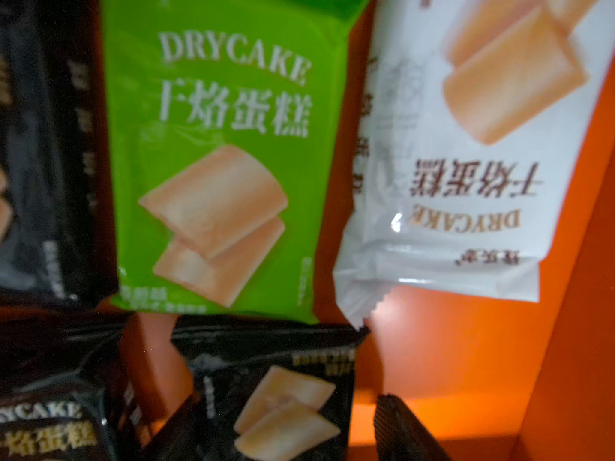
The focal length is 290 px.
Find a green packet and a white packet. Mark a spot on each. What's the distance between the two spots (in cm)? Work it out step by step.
Green packet: at (226, 76), depth: about 5.3 cm
White packet: at (485, 73), depth: about 5.3 cm
Offset across the image: about 4.8 cm
Depth offset = 5.3 - 5.3 = 0.0 cm
Straight-line distance = sqrt(offset across the image^2 + depth offset^2) = sqrt(4.8^2 + 0.0^2) = 4.8 cm
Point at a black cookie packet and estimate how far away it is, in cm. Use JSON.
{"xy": [34, 414], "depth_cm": 7.2}
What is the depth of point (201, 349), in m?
0.072
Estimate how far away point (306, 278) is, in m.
0.068
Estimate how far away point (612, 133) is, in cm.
7.2
